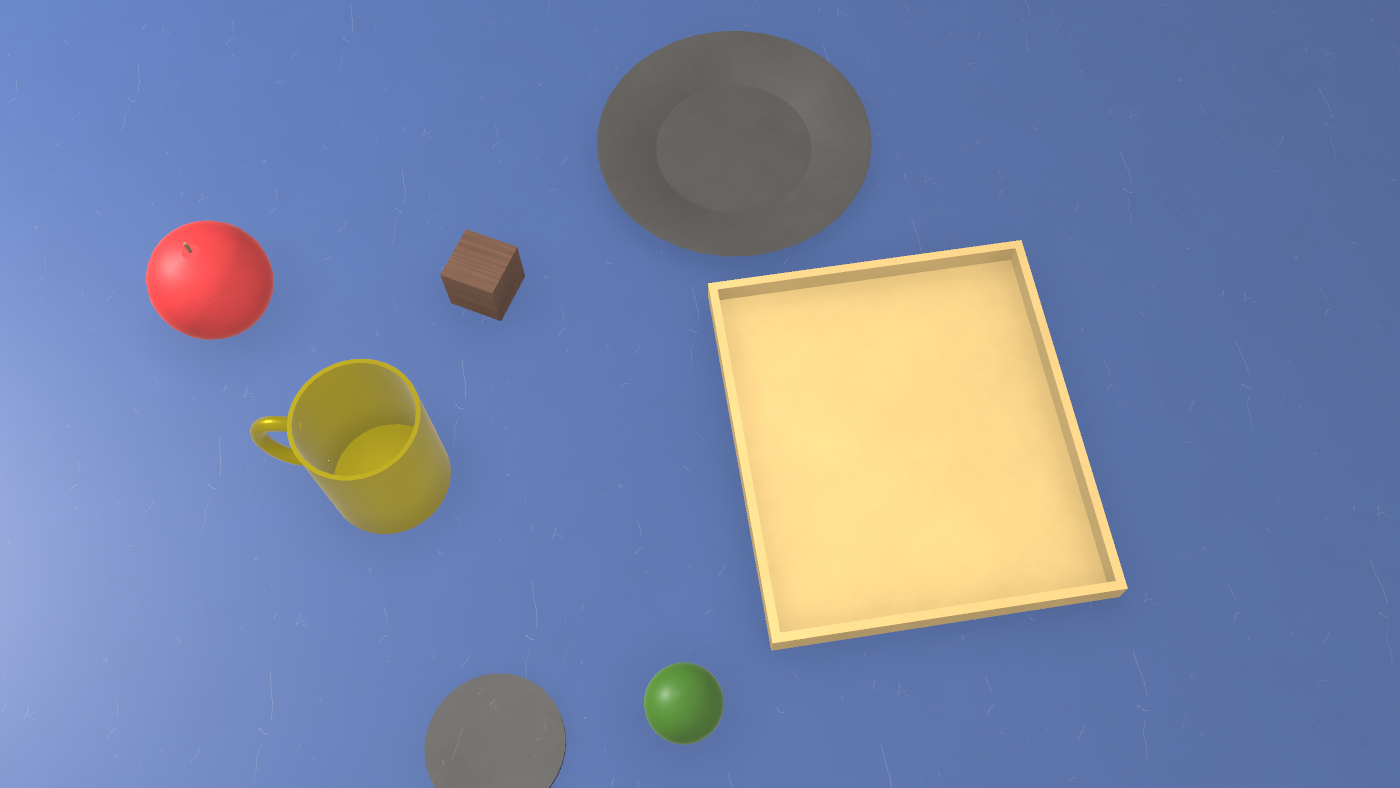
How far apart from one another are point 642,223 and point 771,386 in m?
0.159

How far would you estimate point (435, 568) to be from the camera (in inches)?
33.36

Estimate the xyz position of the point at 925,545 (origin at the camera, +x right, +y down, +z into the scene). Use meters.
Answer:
(0.150, 0.101, 0.847)

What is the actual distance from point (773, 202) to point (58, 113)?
572 mm

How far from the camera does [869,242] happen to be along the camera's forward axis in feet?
3.121

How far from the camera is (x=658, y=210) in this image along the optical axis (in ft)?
3.121

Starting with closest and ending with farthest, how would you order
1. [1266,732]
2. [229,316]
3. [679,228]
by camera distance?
1. [1266,732]
2. [229,316]
3. [679,228]

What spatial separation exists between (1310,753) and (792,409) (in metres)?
0.392

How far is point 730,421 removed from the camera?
2.918 ft

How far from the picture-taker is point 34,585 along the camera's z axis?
84.5cm

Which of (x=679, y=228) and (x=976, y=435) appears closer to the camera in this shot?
(x=976, y=435)

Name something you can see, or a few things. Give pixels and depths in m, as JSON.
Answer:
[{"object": "tray", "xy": [907, 446], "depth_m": 0.878}, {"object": "block", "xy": [483, 274], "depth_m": 0.896}]

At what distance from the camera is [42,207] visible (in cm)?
97.3

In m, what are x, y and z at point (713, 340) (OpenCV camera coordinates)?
(0.010, -0.039, 0.918)

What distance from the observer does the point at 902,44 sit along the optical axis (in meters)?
1.031

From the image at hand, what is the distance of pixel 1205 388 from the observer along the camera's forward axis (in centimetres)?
89.7

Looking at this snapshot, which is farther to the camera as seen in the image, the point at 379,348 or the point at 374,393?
the point at 379,348

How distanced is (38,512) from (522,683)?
1.174 ft
